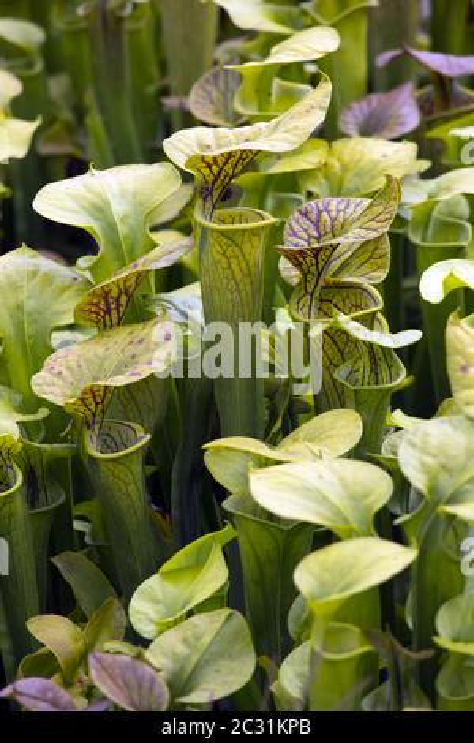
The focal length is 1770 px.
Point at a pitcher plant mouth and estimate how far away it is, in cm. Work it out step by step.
Position in the image: (111, 443)
Opposite edges: (86, 443), (150, 435)
Apparent size = √((150 − 86)² + (443 − 435)²) = 64 px
Real size ≈ 5.3 cm
Depth = focal length × real size / apparent size = 1770 × 5.3 / 64 = 146.6 cm
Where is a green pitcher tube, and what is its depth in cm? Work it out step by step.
Position in the image: (236, 309)
Opposite edges: (231, 209), (242, 435)
Apparent size = √((242 − 231)² + (435 − 209)²) = 226 px
Real size ≈ 18.8 cm
Depth = focal length × real size / apparent size = 1770 × 18.8 / 226 = 147.2 cm
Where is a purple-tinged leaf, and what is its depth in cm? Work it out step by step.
Position in the image: (343, 218)
Opposite edges: (283, 236), (398, 201)
Apparent size = √((398 − 283)² + (236 − 201)²) = 120 px
Real size ≈ 10.2 cm
Depth = focal length × real size / apparent size = 1770 × 10.2 / 120 = 150.4 cm
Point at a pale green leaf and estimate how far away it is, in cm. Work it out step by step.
Position in the image: (112, 211)
Opposite edges: (43, 215), (177, 188)
Apparent size = √((177 − 43)² + (215 − 188)²) = 137 px
Real size ≈ 12.0 cm
Depth = focal length × real size / apparent size = 1770 × 12.0 / 137 = 155.0 cm
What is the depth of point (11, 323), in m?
1.55
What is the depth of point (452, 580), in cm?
134.6
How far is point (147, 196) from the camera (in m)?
1.56
